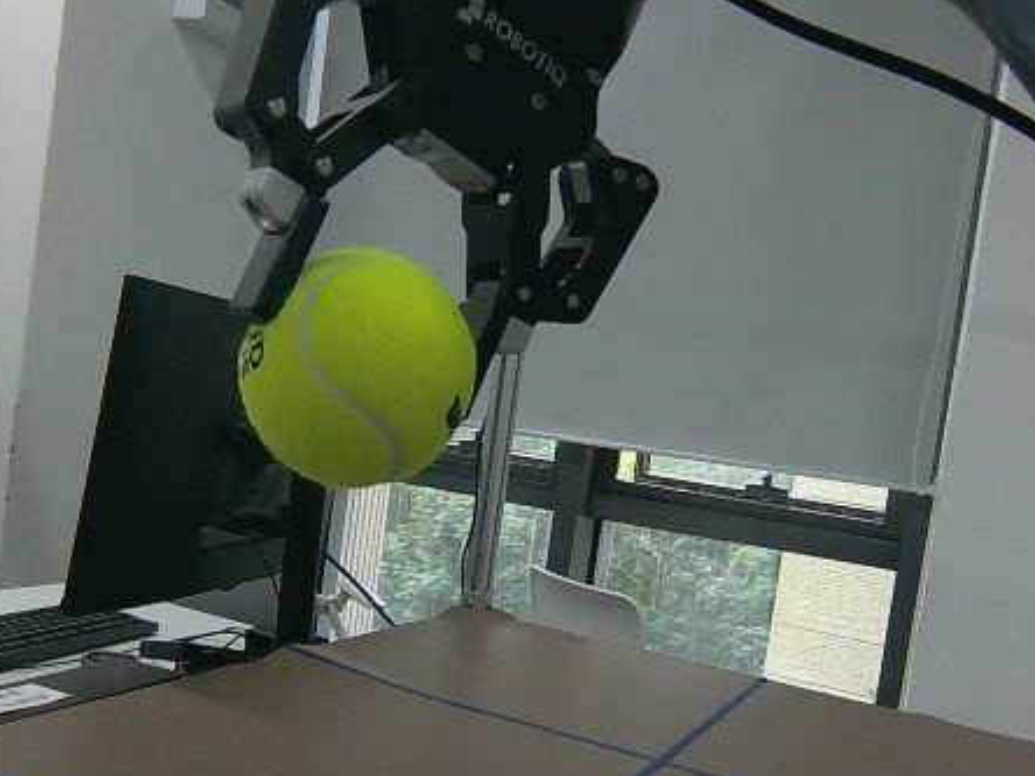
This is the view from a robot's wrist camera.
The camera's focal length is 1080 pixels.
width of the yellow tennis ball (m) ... 0.060
